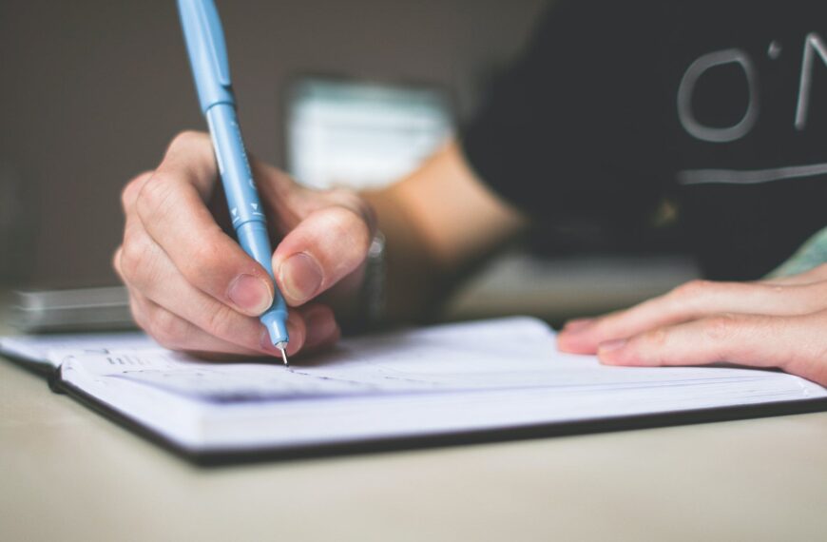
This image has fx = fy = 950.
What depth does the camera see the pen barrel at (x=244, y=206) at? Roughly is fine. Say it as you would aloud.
Thirty-one centimetres
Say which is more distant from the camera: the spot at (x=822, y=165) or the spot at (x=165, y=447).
The spot at (x=822, y=165)
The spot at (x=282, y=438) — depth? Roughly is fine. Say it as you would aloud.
Twenty-three centimetres
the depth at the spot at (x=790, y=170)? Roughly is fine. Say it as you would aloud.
Forty-two centimetres
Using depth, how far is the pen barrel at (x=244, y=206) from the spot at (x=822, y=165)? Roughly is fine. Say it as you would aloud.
Twenty-five centimetres
